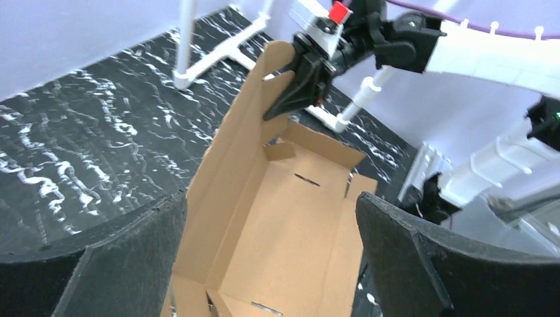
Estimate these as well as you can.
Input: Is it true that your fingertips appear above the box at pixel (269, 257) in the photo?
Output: yes
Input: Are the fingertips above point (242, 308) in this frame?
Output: yes
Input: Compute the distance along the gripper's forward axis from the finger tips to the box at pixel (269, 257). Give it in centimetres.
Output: 12.1 centimetres
